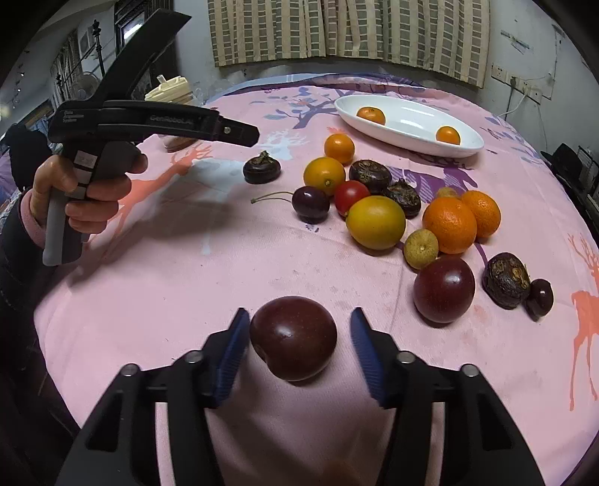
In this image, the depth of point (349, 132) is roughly 30.0 centimeters.
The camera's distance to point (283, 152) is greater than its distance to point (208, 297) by 12.4 centimeters.
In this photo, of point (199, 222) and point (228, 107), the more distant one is point (228, 107).
